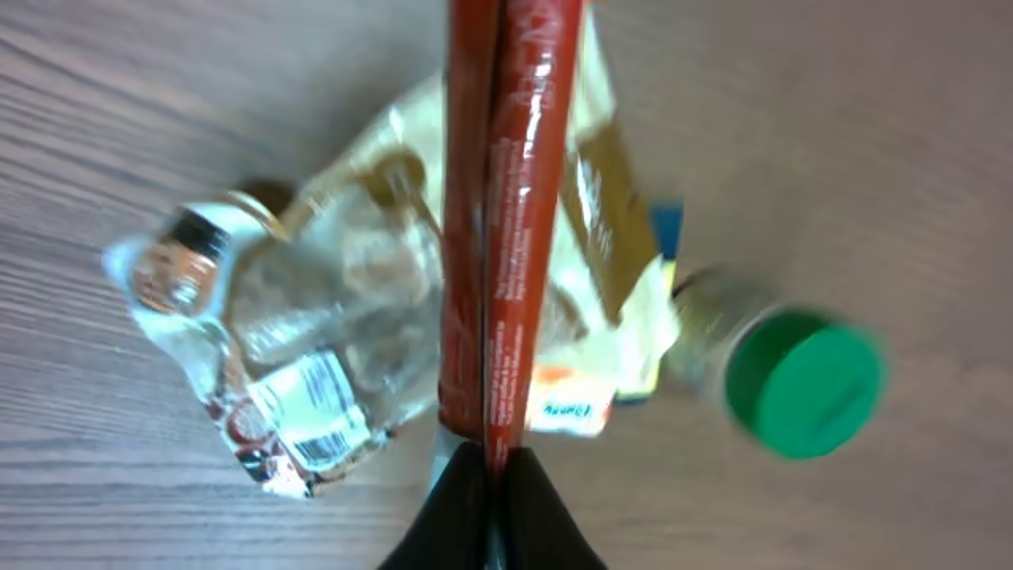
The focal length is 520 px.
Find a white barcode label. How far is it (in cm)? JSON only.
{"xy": [304, 398], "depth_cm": 20.5}
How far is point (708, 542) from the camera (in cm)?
35.7
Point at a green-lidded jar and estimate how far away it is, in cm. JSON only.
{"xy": [765, 355], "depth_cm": 22.3}
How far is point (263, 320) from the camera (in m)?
0.194
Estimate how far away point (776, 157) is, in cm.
28.2
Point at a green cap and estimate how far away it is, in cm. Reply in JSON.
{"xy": [808, 369], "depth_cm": 22.1}
